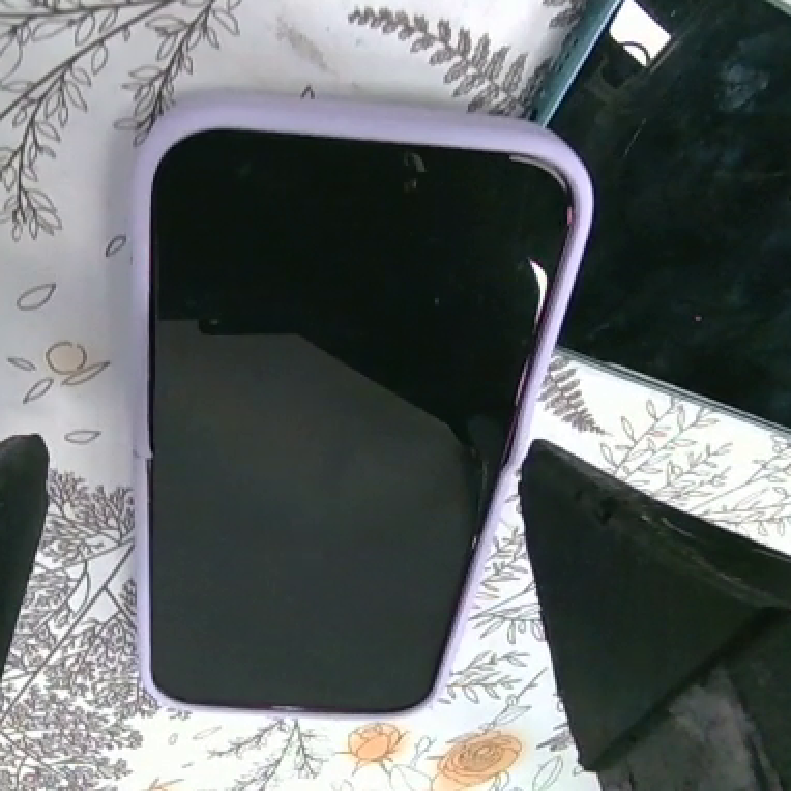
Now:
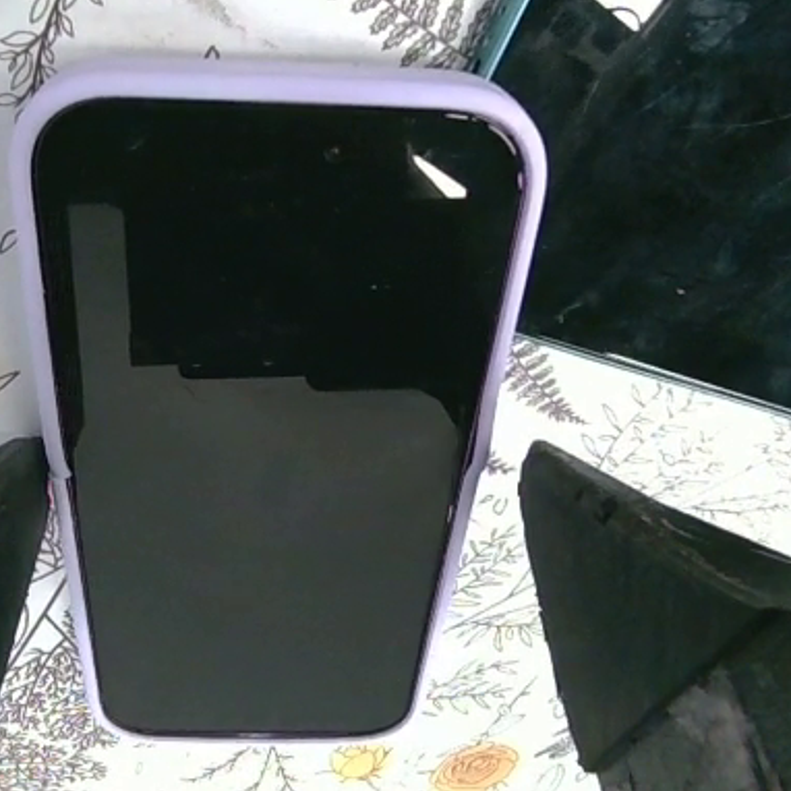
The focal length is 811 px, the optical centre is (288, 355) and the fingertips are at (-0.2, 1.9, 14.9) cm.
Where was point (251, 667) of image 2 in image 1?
[292, 641]
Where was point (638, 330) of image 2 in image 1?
[658, 350]
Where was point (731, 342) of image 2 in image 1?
[739, 365]
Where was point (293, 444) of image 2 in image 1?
[351, 435]
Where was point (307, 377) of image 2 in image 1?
[367, 377]
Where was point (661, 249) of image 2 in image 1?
[682, 280]
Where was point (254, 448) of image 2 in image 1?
[317, 437]
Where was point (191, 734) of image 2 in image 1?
[228, 704]
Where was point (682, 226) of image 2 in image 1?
[702, 261]
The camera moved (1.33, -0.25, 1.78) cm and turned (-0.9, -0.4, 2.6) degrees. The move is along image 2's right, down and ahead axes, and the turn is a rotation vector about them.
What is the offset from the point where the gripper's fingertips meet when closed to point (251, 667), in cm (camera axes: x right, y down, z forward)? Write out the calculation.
In image 1: (292, 641)
Lens distortion: small
Corrected for the turn = (292, 641) rotated by (0.9, 0.4, -2.6) degrees = (310, 626)
Disparity in x = 310 - 251 = 59 px
Pixels from centre = 310 - 288 = 22 px
Depth = (focal length * move right - pixels from centre * move ahead) / disparity = (811 * 1.33 - 22 * 1.78) / 59 = (1078.63 - 39.16) / 59 = 1039.47 / 59 = 17.6 cm
Right of the camera = (x - centre x) * depth / focal length = (251 - 288) * 17.6 / 811 = -0.8 cm
Down from the camera = (y - centre y) * depth / focal length = (667 - 355) * 17.6 / 811 = 6.8 cm
From the fingertips = (right, down, depth) - fingertips = (-0.8, 6.8, 17.6) - (-0.2, 1.9, 14.9) = (-0.6, 4.9, 2.7) cm
Would closing now pinch that exact spot? no
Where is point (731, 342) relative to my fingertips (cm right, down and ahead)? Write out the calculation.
In image 1: (739, 365)
Lens distortion: small, but the point shifts too little to triangulate reliably
Depth by eye: about 15.1 cm
Right of the camera = (x - centre x) * depth / focal length = (731 - 288) * 15.1 / 811 = 8.2 cm
Down from the camera = (y - centre y) * depth / focal length = (342 - 355) * 15.1 / 811 = -0.2 cm
From the fingertips = (right, down, depth) - fingertips = (8.2, -0.2, 15.1) - (-0.2, 1.9, 14.9) = (8.4, -2.1, 0.2) cm
Would closing now pinch that exact spot? no
